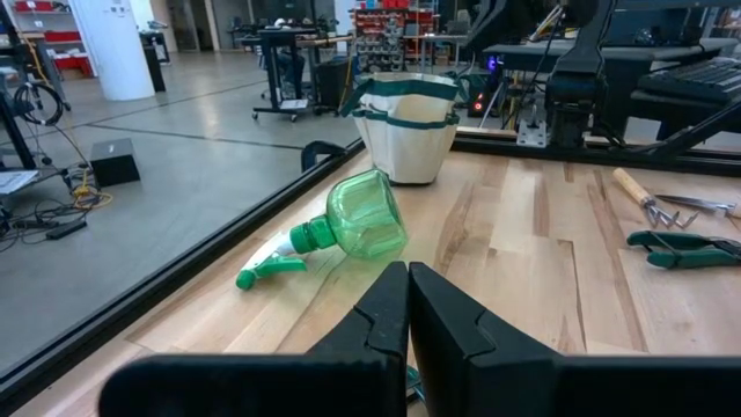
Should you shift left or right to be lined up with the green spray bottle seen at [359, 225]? In this image, the green spray bottle seen at [359, 225] sits on the gripper's left.
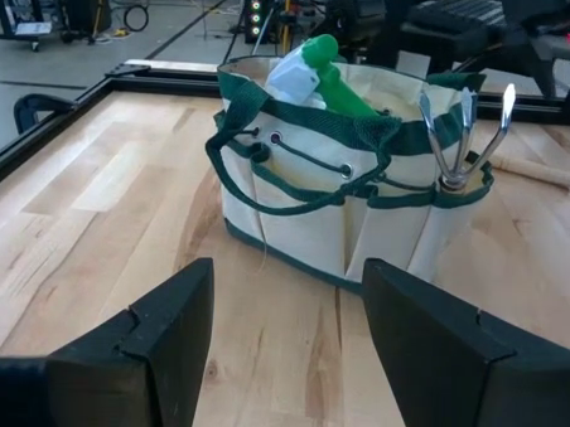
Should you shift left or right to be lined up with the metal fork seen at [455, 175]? In this image, the metal fork seen at [455, 175] sits on the gripper's right.
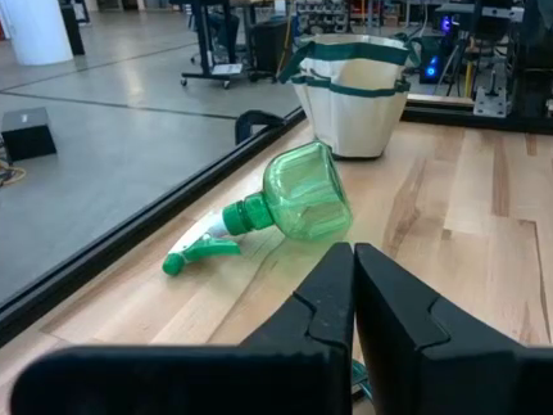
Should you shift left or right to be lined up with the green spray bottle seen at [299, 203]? In this image, the green spray bottle seen at [299, 203] sits on the gripper's left.
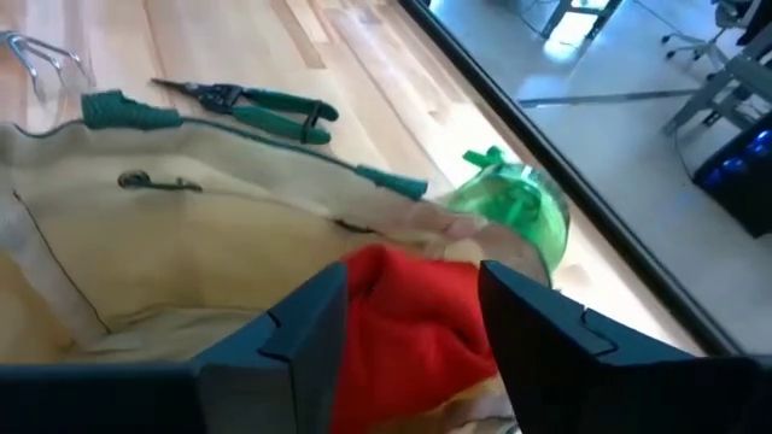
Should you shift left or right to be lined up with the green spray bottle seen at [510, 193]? In this image, the green spray bottle seen at [510, 193] sits on the gripper's right.
